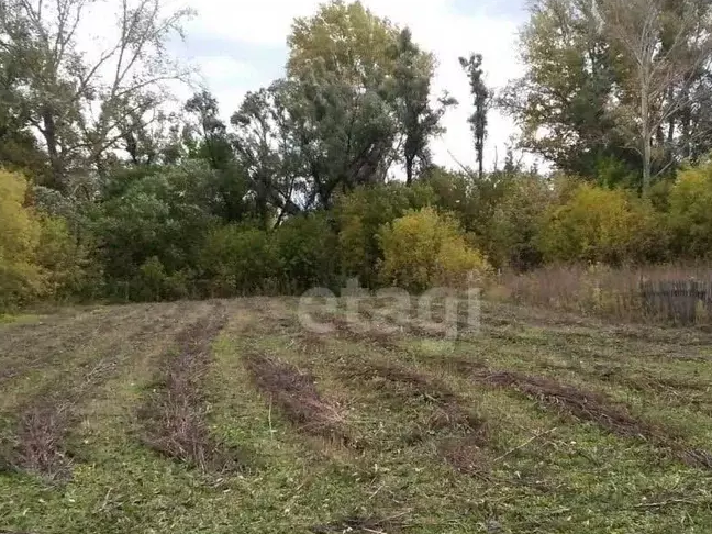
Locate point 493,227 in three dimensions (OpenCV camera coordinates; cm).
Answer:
(436, -122, 2641)

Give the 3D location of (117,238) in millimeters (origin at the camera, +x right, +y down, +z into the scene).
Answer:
(-7669, -880, 27445)

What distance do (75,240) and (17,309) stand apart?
5751mm

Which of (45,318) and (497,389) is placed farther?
(45,318)

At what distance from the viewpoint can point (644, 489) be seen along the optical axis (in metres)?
4.16

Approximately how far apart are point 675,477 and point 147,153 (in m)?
28.1

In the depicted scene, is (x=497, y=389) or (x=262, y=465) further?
(x=497, y=389)

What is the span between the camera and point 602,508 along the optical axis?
12.8 feet

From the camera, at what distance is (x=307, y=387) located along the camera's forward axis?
757 centimetres

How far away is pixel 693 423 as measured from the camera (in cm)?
557

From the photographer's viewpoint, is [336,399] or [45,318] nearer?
[336,399]

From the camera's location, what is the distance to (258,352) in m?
10.3

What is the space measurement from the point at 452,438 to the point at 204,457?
5.16 ft

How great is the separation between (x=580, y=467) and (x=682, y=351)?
5.46 meters

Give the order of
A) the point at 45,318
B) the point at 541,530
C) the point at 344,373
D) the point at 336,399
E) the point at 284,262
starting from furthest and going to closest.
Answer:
the point at 284,262
the point at 45,318
the point at 344,373
the point at 336,399
the point at 541,530

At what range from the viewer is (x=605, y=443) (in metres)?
5.17

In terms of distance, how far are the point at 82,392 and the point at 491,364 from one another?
13.1 ft

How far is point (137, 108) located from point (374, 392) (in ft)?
78.7

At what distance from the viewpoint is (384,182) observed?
2887 cm

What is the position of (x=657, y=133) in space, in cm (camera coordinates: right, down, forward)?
(1051, -464, 2909)

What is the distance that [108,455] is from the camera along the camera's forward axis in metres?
5.31

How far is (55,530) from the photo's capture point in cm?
390

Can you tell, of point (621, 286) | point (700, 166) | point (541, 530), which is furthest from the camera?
point (700, 166)
